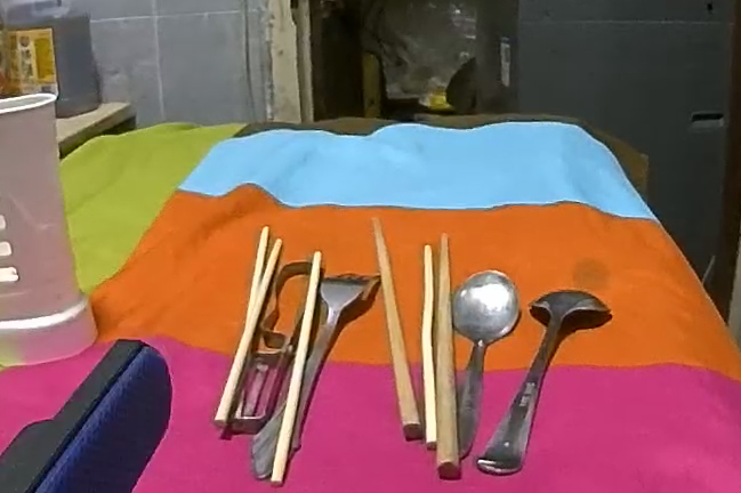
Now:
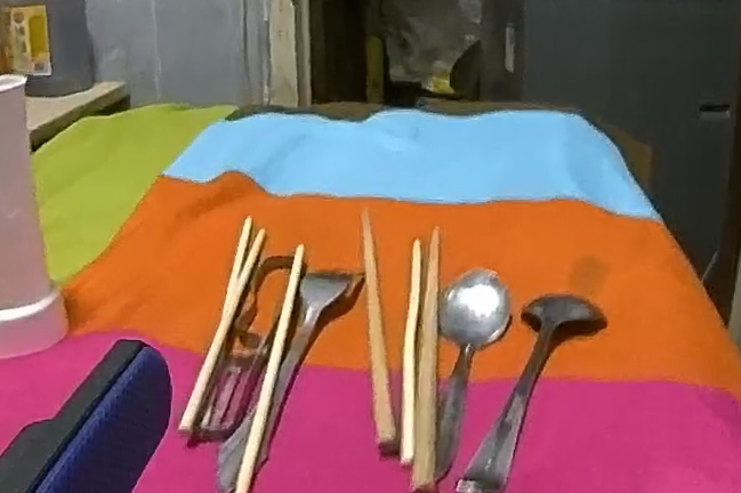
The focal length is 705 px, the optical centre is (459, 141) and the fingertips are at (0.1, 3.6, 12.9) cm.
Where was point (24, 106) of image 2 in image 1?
[53, 123]
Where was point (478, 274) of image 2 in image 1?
[488, 274]
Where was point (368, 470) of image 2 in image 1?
[394, 453]
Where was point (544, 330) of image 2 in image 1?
[552, 323]
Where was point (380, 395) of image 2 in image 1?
[402, 385]
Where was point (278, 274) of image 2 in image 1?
[297, 279]
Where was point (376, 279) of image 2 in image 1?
[391, 281]
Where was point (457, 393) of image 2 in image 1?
[473, 382]
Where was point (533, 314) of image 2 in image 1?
[541, 308]
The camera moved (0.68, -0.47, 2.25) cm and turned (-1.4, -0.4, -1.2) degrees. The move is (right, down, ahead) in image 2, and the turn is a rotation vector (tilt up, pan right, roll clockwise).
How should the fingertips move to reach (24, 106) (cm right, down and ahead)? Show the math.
Match in image 1: (53, 123)
Lens distortion: too large to triangulate
Estimated depth ≈ 28.6 cm
Right of the camera ≈ -20.5 cm
Down from the camera ≈ -1.6 cm
From the fingertips = (right, down, depth) − fingertips = (-20.5, -1.6, 28.6) − (0.1, 3.6, 12.9) = (-20.6, -5.2, 15.7) cm
Between the fingers? no
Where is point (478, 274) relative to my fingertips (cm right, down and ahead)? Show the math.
Match in image 1: (488, 274)
Lens distortion: small
Without the rotation = (488, 274) rotated by (1.4, 0.4, 1.2) degrees = (490, 257)
Disparity in y = 257 − 274 = -17 px
Pixels from centre = 257 − 141 = 116 px
Depth = (focal length × move down − pixels from centre × move ahead) / disparity = (705 × (-0.47) − 116 × 2.25) / (-17) = (-331.35 − 261) / (-17) = -592.35 / (-17) = 34.8 cm
Right of the camera = (x − centre x) × depth / focal length = (478 − 459) × 34.8 / 705 = 0.9 cm
Down from the camera = (y − centre y) × depth / focal length = (274 − 141) × 34.8 / 705 = 6.6 cm
From the fingertips = (right, down, depth) − fingertips = (0.9, 6.6, 34.8) − (0.1, 3.6, 12.9) = (0.8, 3.0, 21.9) cm
Between the fingers? no
